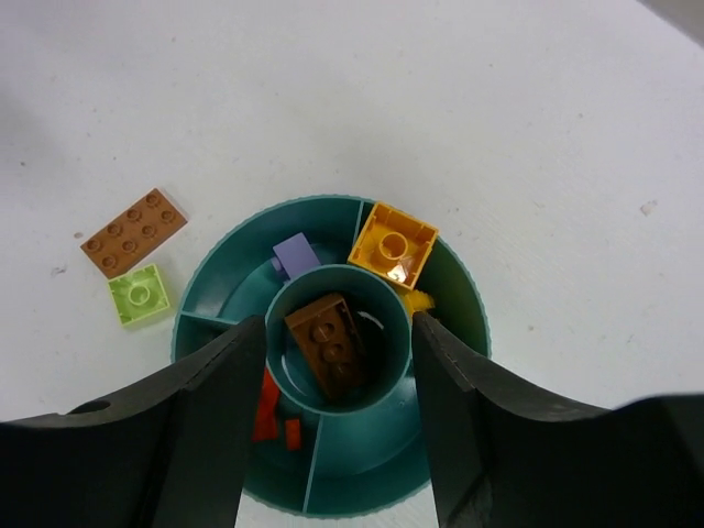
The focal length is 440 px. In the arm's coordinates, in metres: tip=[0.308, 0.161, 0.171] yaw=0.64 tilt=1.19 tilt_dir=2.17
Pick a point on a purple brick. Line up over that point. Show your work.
Purple brick: at (294, 259)
Where the gripper would land: (329, 354)
Gap right in the picture ≈ -0.020 m
Gap up in the picture ≈ 0.052 m
Picture right, in the arm's axes = (cos(yaw), sin(yaw)) = (cos(0.64), sin(0.64)) = (0.802, 0.597)
Picture up, in the arm's axes = (-sin(yaw), cos(yaw)) = (-0.597, 0.802)
Move = gap right × picture right + gap up × picture up = -0.020 × (0.802, 0.597) + 0.052 × (-0.597, 0.802) = (-0.047, 0.030) m
New position = tip + move = (0.308, 0.161) + (-0.047, 0.030) = (0.261, 0.191) m
Length of the move = √((-0.047)² + 0.030²) = 0.056 m
Lined up already (within 0.02 m)? 0.056 ≥ 0.02, so no
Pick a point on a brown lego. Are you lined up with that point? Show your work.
Brown lego: at (143, 228)
Where the gripper would land: (329, 354)
Gap right in the picture ≈ -0.125 m
Gap up in the picture ≈ 0.090 m
Picture right, in the arm's axes = (cos(yaw), sin(yaw)) = (cos(0.64), sin(0.64)) = (0.802, 0.597)
Picture up, in the arm's axes = (-sin(yaw), cos(yaw)) = (-0.597, 0.802)
Move = gap right × picture right + gap up × picture up = -0.125 × (0.802, 0.597) + 0.090 × (-0.597, 0.802) = (-0.154, -0.002) m
New position = tip + move = (0.308, 0.161) + (-0.154, -0.002) = (0.154, 0.159) m
Length of the move = √((-0.154)² + (-0.002)²) = 0.154 m
Lined up (within 0.02 m)? 0.154 ≥ 0.02, so no
